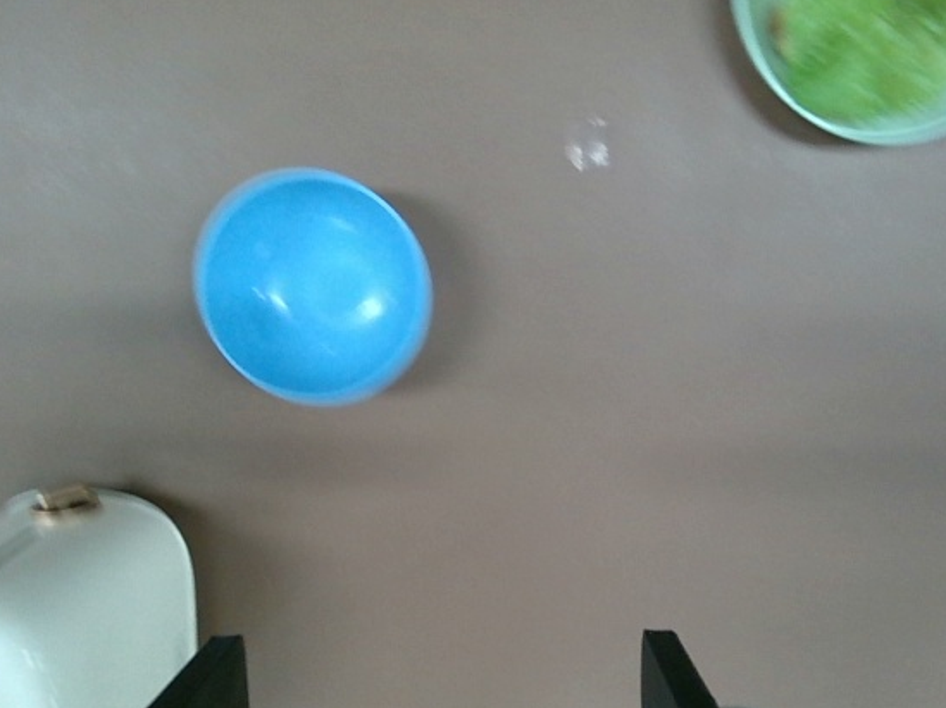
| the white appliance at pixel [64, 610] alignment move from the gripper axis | 21.7 cm to the left, 7.0 cm down |
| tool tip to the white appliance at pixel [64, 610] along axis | 18.3 cm |
